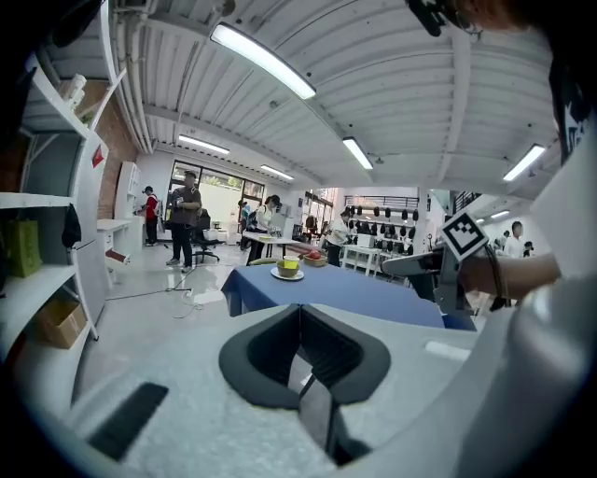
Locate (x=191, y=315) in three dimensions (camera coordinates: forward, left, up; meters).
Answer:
(1.128, 1.108, -0.820)

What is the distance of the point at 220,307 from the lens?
1.398m

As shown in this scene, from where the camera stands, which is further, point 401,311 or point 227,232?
point 227,232

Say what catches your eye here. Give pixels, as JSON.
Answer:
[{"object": "shelf post", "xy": [85, 296]}]

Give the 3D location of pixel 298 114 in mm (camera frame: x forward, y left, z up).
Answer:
(1956, 24, 2055)

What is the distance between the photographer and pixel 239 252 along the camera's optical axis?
387.4 centimetres

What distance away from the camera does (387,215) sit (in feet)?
10.608

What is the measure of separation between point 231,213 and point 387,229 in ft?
15.756

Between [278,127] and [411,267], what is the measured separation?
3149 millimetres

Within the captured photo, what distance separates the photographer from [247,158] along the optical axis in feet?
12.848

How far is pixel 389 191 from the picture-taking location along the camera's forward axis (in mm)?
6026

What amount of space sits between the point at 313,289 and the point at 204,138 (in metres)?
4.179

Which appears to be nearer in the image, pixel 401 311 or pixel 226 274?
pixel 401 311

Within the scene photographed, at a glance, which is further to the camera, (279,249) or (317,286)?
(279,249)

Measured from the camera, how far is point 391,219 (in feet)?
10.690

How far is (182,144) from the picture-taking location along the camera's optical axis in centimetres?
284.7

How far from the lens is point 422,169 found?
104.67 inches

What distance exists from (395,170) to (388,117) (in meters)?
1.980
